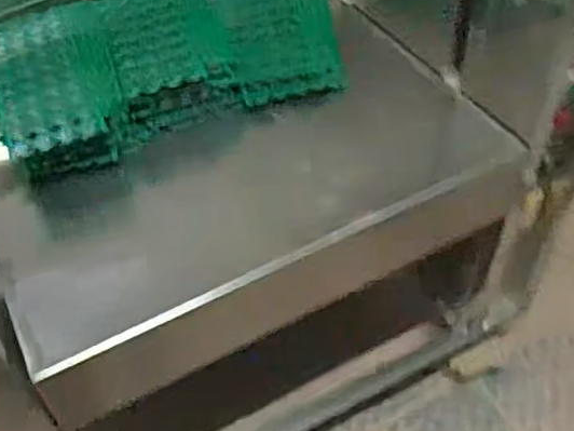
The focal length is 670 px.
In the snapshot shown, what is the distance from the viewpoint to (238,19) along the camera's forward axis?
1.034 metres

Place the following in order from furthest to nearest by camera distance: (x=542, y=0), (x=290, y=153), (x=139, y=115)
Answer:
1. (x=290, y=153)
2. (x=139, y=115)
3. (x=542, y=0)

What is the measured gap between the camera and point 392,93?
1024 millimetres

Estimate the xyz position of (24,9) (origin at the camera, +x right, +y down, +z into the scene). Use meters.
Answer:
(-0.419, -0.329, 1.026)

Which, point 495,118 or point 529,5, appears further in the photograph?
point 495,118

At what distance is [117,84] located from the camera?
35.14 inches

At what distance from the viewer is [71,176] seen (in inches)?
36.41

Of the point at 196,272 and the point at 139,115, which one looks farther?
the point at 196,272

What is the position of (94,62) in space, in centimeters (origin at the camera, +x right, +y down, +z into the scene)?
(-28.2, -22.4, 95.1)

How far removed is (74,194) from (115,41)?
23.8 cm

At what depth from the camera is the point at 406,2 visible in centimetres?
105.8

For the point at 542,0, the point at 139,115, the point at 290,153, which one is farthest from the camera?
the point at 290,153

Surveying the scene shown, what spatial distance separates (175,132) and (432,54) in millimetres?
408

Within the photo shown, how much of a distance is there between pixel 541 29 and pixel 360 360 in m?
0.799

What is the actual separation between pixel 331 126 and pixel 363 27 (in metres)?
0.216

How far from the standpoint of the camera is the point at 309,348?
139.3 centimetres

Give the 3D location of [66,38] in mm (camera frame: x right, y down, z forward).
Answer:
(-334, -268, 981)

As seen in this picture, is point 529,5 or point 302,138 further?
point 302,138

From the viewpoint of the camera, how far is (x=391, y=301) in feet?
4.631

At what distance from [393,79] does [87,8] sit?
0.487 m

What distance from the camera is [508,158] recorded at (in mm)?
937

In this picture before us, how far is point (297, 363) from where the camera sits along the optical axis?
4.540ft

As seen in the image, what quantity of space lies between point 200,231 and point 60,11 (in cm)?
41.2
